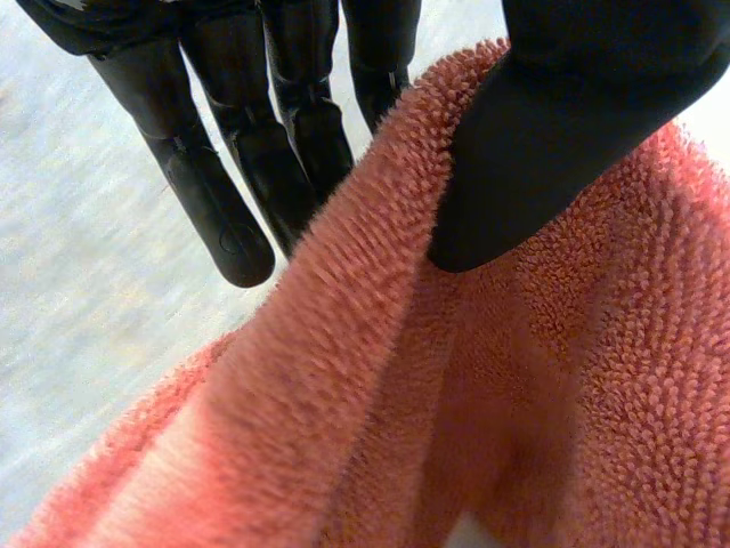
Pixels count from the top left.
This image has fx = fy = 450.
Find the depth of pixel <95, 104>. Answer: 44.7 centimetres.
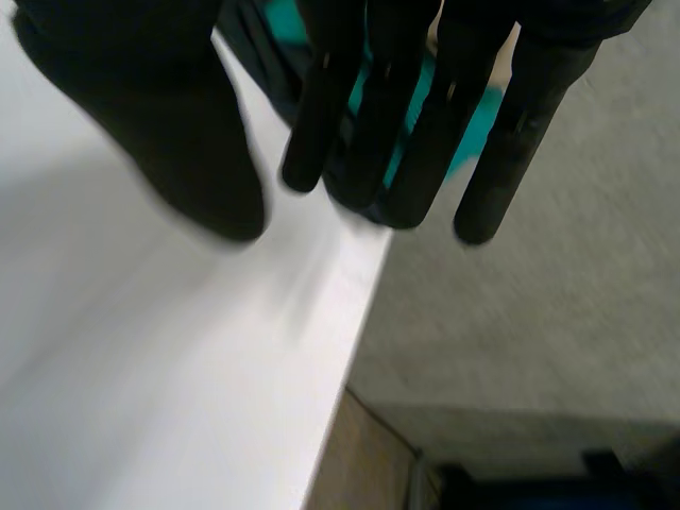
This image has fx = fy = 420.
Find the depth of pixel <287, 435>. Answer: 19.9 centimetres.
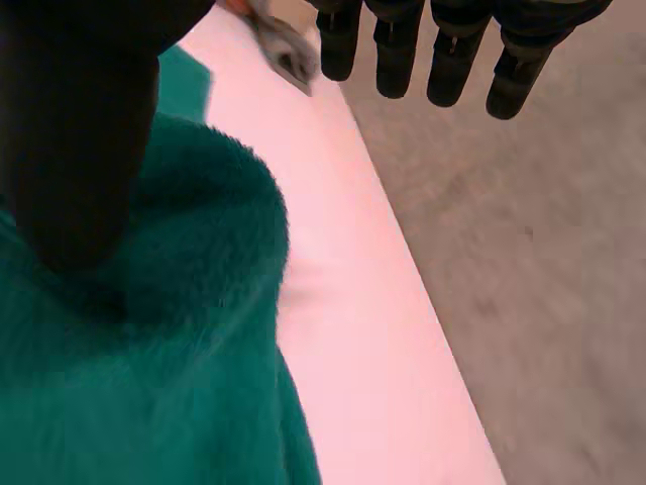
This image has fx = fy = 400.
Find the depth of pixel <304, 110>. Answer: 52.2 centimetres.
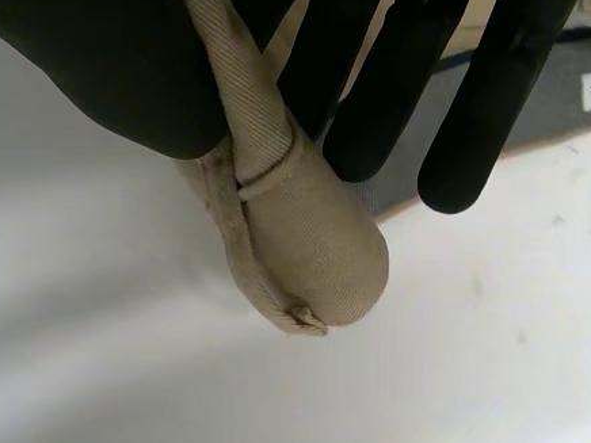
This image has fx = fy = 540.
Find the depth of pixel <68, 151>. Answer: 15.4 centimetres.
